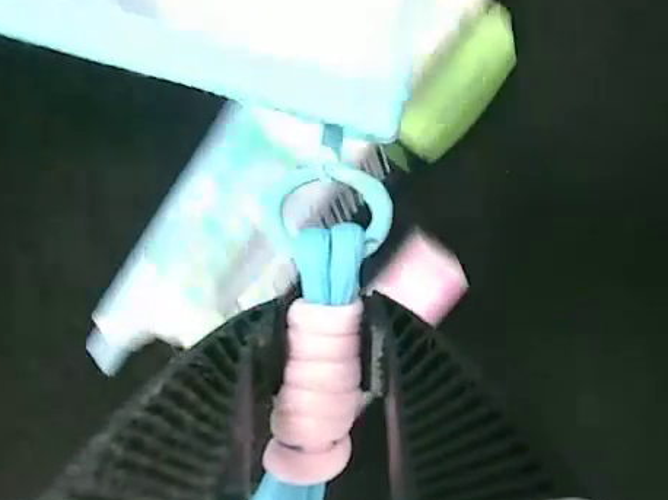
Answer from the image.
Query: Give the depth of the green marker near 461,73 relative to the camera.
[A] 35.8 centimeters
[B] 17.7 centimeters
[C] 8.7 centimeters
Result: B
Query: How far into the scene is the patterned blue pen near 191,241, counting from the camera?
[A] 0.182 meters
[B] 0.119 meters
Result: A
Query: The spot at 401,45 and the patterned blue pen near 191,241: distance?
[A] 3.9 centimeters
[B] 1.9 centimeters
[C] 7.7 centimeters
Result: C
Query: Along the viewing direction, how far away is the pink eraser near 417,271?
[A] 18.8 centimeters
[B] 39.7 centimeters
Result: A
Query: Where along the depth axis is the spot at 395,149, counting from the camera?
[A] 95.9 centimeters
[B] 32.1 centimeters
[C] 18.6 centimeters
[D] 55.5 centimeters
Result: C
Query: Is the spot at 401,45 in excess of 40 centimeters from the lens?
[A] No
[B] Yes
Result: A
